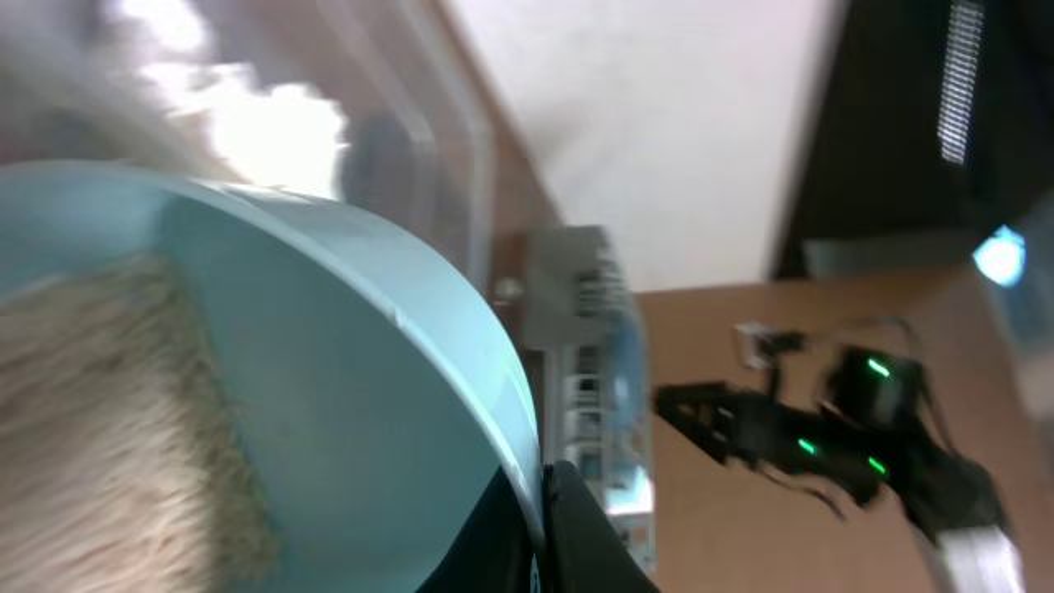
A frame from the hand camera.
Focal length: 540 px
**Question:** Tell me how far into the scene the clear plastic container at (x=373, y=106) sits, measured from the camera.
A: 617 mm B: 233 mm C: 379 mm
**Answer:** C

